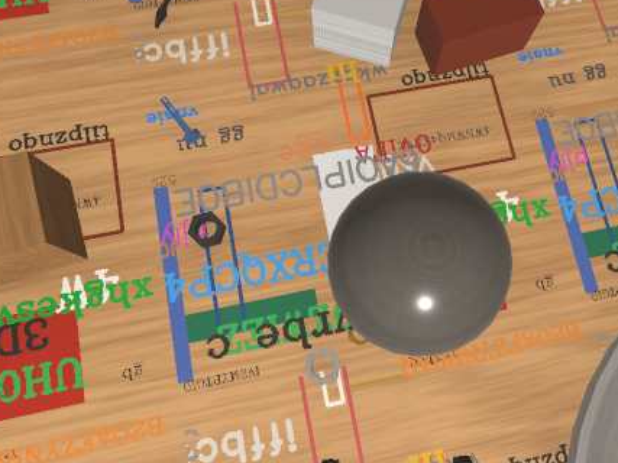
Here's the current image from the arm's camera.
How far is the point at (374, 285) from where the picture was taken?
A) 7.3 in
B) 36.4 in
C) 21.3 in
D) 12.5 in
A) 7.3 in
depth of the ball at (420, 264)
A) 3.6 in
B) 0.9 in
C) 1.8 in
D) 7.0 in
D) 7.0 in
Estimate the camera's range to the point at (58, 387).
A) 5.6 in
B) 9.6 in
B) 9.6 in
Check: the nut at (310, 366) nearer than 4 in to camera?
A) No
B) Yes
A) No
